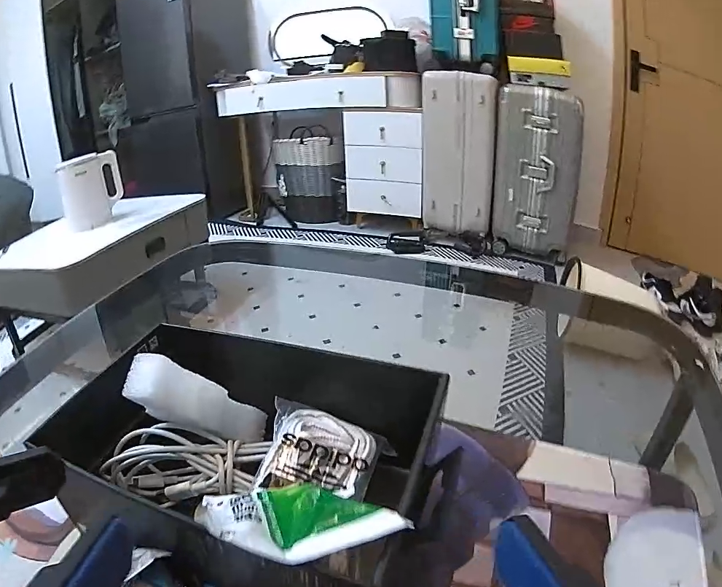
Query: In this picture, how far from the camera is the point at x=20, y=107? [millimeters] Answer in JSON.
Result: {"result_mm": 2357}
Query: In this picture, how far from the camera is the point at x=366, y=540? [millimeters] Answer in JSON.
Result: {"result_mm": 118}
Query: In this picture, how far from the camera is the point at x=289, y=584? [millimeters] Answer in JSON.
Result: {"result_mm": 123}
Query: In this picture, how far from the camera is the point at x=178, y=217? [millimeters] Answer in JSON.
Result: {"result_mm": 1219}
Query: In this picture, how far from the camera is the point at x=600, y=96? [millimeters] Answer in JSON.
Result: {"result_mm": 1809}
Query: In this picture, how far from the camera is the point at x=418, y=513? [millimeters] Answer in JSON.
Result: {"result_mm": 155}
